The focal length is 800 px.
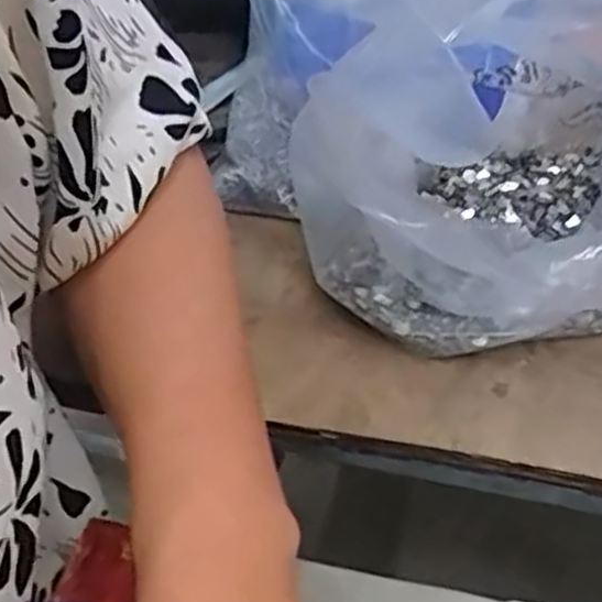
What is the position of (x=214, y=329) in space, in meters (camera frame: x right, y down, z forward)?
(-0.030, 0.010, 0.282)

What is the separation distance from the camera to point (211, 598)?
218 millimetres

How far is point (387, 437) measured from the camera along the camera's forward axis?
1.094 feet

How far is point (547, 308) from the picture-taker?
324mm

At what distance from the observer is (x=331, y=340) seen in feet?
1.22

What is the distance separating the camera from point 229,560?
0.23m

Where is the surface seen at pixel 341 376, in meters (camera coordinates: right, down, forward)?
(0.018, 0.034, 0.356)

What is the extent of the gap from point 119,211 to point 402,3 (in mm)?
194

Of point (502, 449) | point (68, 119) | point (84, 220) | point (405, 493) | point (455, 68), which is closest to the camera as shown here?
point (68, 119)

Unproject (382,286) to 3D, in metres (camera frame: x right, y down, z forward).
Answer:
(0.036, -0.006, 0.351)

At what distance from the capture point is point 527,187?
388mm

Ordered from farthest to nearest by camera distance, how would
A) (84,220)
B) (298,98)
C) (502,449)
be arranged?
1. (298,98)
2. (502,449)
3. (84,220)

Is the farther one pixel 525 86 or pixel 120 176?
pixel 525 86

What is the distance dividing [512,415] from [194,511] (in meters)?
0.16

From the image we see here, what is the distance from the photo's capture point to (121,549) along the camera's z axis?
344mm

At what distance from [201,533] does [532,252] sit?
0.20 meters

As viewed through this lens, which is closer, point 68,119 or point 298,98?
point 68,119

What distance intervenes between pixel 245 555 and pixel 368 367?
0.466 feet

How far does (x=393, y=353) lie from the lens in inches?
14.27

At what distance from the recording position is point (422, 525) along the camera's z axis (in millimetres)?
474

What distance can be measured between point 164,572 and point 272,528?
1.50 inches

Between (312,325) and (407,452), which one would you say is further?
(312,325)

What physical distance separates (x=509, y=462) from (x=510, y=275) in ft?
0.26
